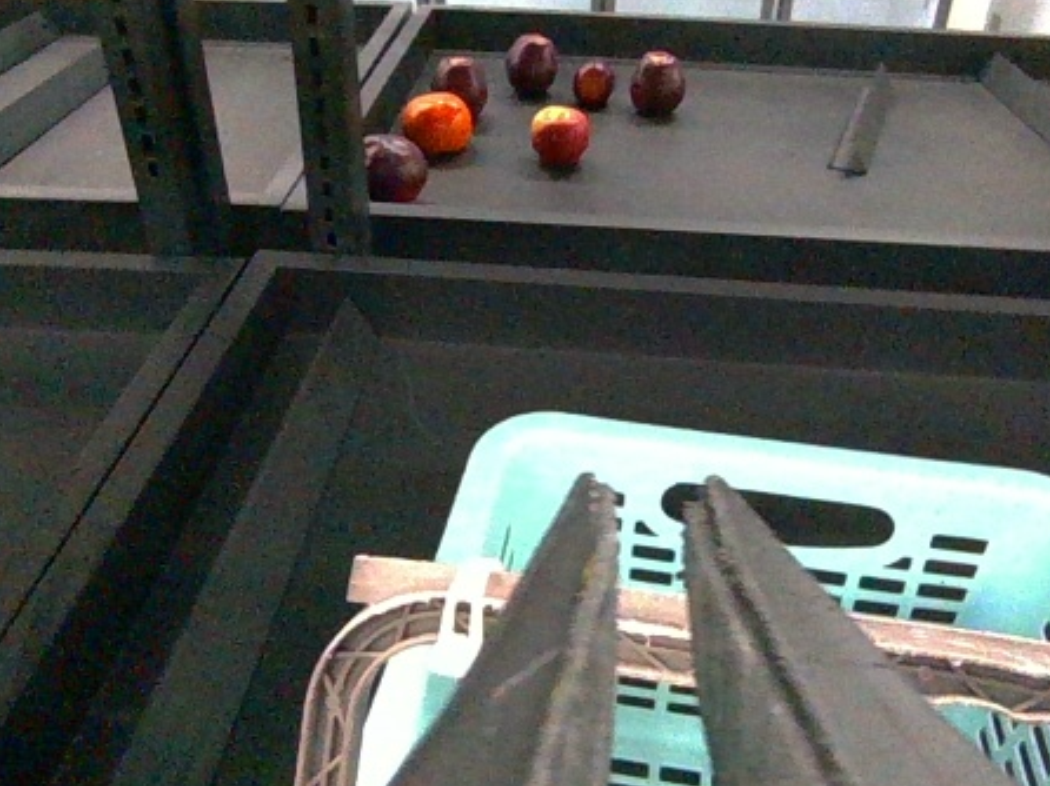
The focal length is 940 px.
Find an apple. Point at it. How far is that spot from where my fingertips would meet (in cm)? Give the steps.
Where the fingertips would meet: pixel (641, 501), depth ~ 10.2 cm
Apple: pixel (563, 128), depth ~ 115.8 cm
Forward = object depth - fingertip depth = 115.8 - 10.2 = 105.6 cm
Right of the fingertips ~ -0.3 cm
Down from the fingertips ~ -23.6 cm
Straight-line distance = sqrt(forward**2 + right**2 + down**2) = sqrt(105.6**2 + (-0.3)**2 + (-23.6)**2) = 108.2 cm
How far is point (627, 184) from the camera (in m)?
1.13
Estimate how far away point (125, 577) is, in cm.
55.4
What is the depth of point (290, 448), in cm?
69.0
